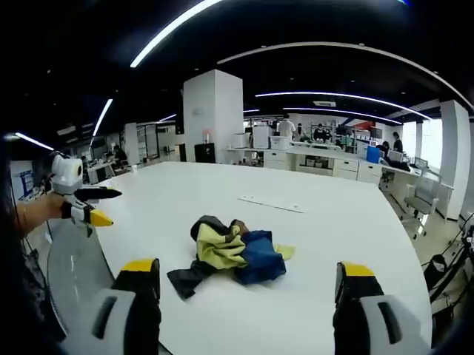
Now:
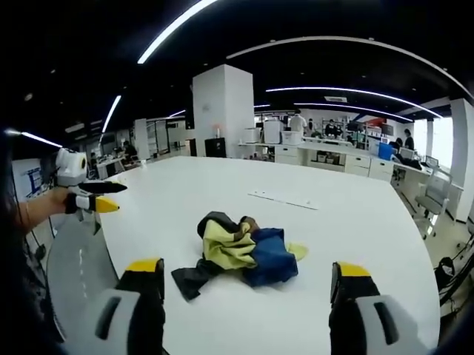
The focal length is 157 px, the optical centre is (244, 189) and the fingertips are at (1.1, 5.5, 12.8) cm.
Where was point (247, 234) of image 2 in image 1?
[238, 236]
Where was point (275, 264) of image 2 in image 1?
[263, 263]
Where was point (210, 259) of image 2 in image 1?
[204, 260]
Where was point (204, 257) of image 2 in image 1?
[198, 258]
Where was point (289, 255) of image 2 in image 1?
[277, 254]
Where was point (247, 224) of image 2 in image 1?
[237, 227]
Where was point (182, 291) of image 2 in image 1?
[178, 291]
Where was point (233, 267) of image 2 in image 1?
[225, 267]
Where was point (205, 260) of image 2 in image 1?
[199, 261]
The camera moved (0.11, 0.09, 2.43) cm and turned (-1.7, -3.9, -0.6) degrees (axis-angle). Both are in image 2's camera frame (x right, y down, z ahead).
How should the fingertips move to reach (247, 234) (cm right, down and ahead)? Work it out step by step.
In image 1: (238, 236)
Lens distortion: small
With the camera's turn undone = (238, 236) rotated by (1.7, 3.9, 0.6) degrees = (248, 231)
Parallax in y = 231 - 234 = -3 px, too small to triangulate
Depth by eye ~ 31.2 cm
Right of the camera ~ 0.6 cm
Down from the camera ~ 9.3 cm
Offset = (right, down, depth) - fingertips = (0.6, 9.3, 31.2) - (1.1, 5.5, 12.8) = (-0.5, 3.8, 18.4) cm
Would closing now pinch that exact spot? no
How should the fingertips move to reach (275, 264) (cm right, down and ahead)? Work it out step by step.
In image 1: (263, 263)
Lens distortion: small
With the camera's turn undone = (263, 263) rotated by (1.7, 3.9, 0.6) degrees = (273, 258)
Parallax in y = 258 - 264 = -6 px, too small to triangulate
Depth by eye ~ 25.3 cm
Right of the camera ~ 5.5 cm
Down from the camera ~ 13.5 cm
Offset = (right, down, depth) - fingertips = (5.5, 13.5, 25.3) - (1.1, 5.5, 12.8) = (4.4, 8.0, 12.5) cm
Would closing now pinch that exact spot? no
